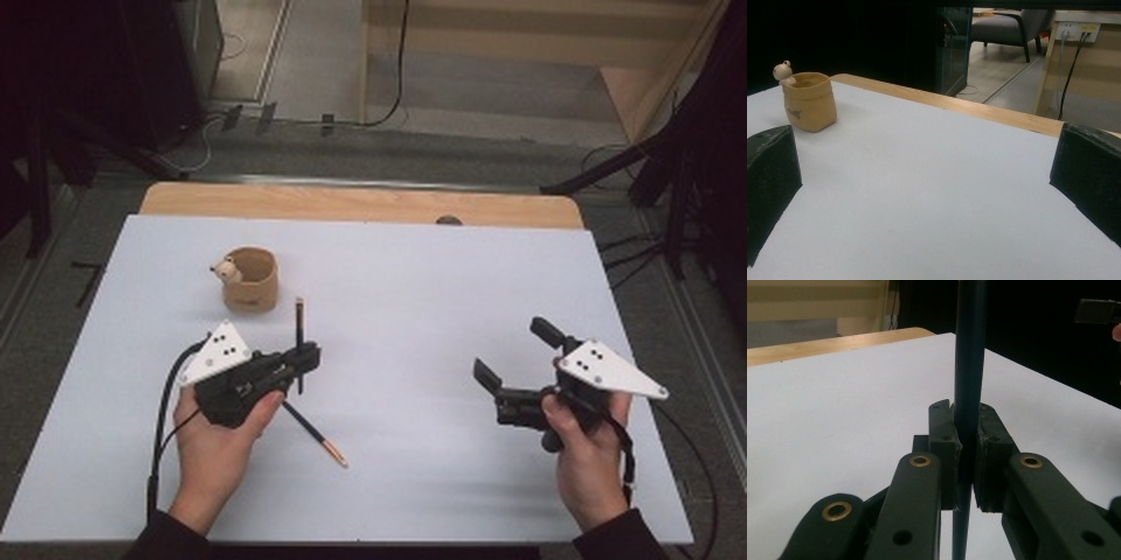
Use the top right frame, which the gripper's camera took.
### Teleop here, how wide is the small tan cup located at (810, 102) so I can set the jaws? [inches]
3.0 inches

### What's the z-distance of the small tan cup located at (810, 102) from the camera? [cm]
38.2 centimetres

